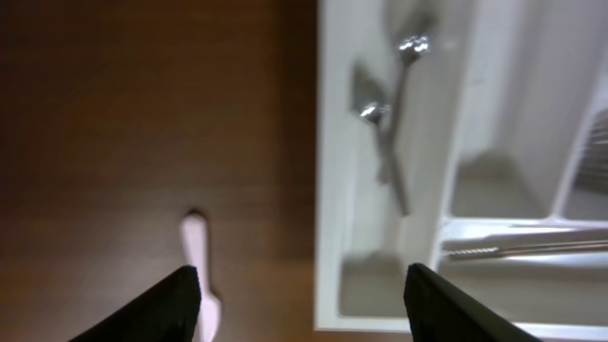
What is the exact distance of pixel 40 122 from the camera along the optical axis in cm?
27.3

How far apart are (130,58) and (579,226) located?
0.372m

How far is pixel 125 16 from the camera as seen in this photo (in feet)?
0.782

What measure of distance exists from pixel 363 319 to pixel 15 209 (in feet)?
1.170

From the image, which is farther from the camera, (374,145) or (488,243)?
(488,243)

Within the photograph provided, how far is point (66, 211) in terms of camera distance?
305mm

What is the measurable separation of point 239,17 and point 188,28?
42 millimetres

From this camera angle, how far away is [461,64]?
0.767 ft

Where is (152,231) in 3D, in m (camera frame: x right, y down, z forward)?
(-0.153, 0.060, 0.307)

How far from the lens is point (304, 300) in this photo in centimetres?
33.0

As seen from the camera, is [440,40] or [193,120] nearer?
[440,40]

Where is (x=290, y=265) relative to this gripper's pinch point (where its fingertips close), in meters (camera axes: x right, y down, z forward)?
(-0.014, 0.062, 0.218)

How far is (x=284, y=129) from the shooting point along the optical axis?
0.864 ft

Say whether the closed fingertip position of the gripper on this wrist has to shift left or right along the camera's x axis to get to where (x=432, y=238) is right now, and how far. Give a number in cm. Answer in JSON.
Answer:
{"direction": "right", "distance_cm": 9.9}

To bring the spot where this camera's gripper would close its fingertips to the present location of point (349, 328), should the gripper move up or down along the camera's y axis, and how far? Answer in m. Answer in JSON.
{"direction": "down", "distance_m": 0.105}

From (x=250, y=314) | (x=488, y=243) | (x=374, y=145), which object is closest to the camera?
(x=374, y=145)

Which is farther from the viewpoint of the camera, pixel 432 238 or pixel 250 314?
pixel 250 314

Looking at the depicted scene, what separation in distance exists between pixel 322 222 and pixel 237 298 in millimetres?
162

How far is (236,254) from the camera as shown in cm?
31.2

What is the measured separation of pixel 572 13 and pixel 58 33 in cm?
37.3

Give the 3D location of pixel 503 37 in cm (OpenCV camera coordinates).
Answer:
(14.6, -9.9, 22.6)

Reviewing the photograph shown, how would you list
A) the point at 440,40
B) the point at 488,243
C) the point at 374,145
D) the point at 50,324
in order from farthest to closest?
1. the point at 50,324
2. the point at 488,243
3. the point at 374,145
4. the point at 440,40

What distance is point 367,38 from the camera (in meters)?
0.232

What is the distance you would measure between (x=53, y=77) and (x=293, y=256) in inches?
10.41

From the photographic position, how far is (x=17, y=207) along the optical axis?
1.005ft

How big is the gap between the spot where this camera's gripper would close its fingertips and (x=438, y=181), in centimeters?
17.6

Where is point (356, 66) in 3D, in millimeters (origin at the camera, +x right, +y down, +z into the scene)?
(40, -82, 239)
